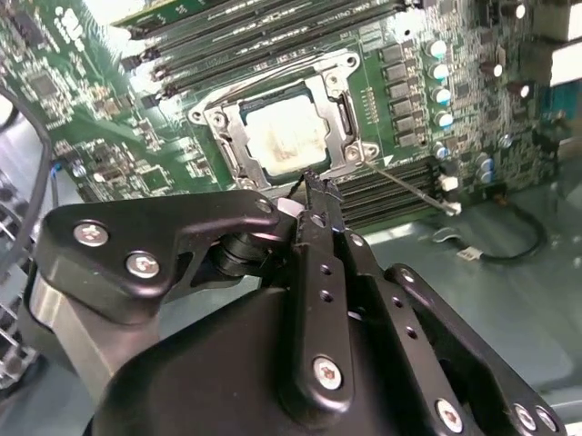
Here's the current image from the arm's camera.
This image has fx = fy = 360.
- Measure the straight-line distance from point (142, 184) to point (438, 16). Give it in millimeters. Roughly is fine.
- about 201 mm
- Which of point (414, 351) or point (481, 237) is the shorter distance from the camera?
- point (414, 351)
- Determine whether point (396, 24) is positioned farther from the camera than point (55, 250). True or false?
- true
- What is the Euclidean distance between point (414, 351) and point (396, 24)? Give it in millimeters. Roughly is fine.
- about 175 mm
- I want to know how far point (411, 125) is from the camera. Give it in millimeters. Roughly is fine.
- about 213 mm
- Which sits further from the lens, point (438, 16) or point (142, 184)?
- point (142, 184)
